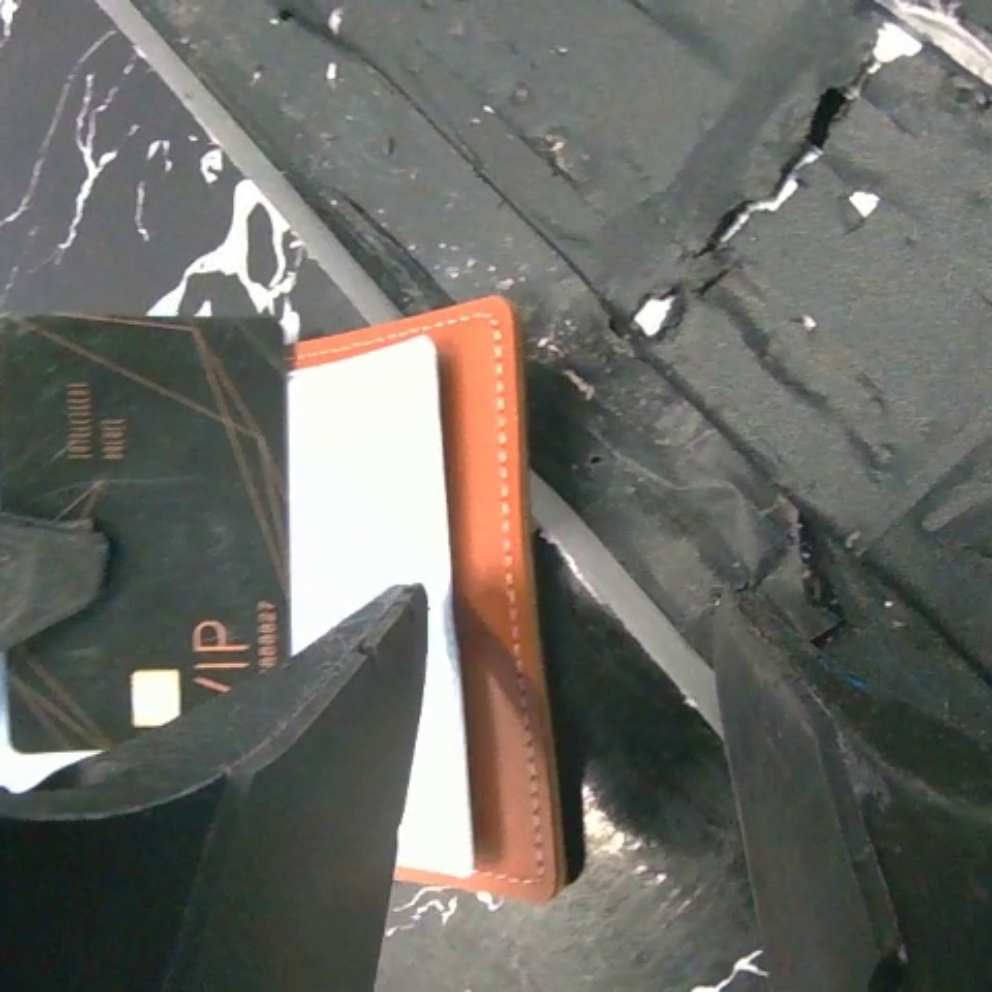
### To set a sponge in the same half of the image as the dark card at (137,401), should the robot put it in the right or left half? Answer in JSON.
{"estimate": "left"}

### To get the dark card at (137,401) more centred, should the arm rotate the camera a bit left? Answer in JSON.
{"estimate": "yes"}

